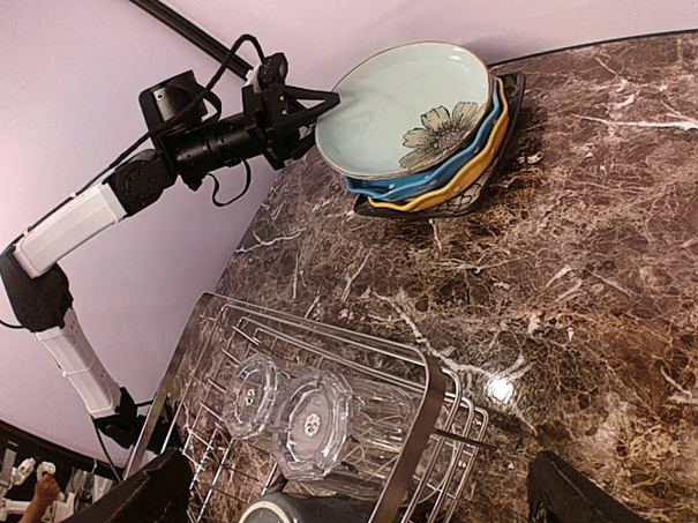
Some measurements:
**Is the black floral plate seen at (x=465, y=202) to your left, gripper-wise? Answer yes or no.**
no

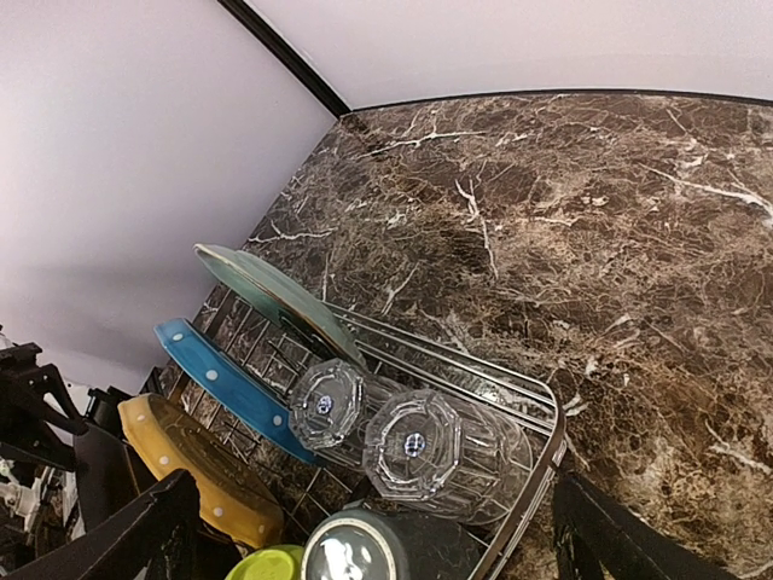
**Is the yellow plate seen at (x=164, y=435) to your left, gripper-wise? Answer yes or no.**
yes

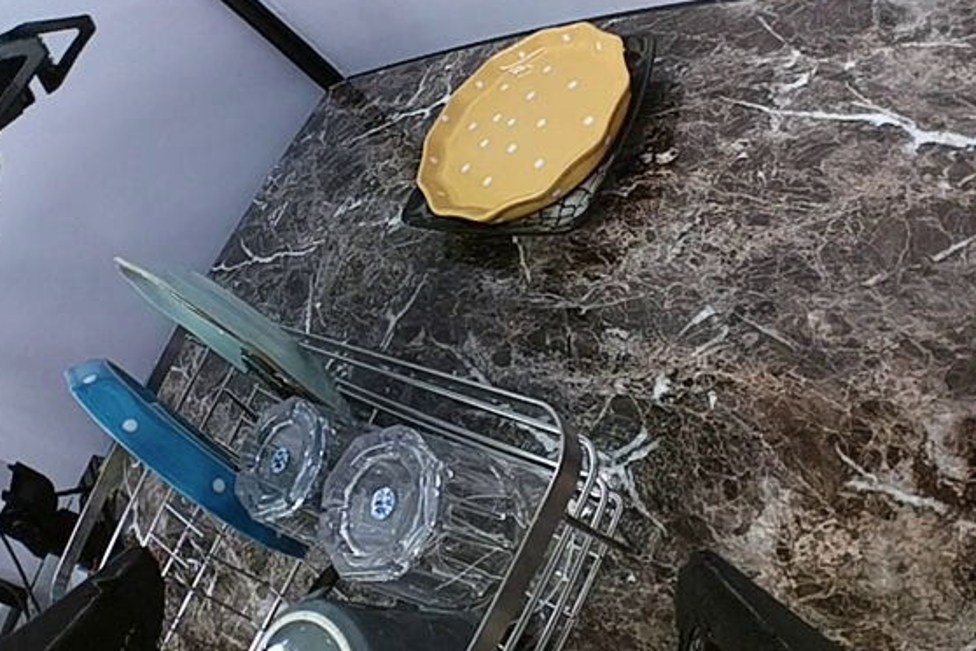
**Is the pale teal plate seen at (x=219, y=321) to your left, gripper-wise? Answer yes or no.**
yes

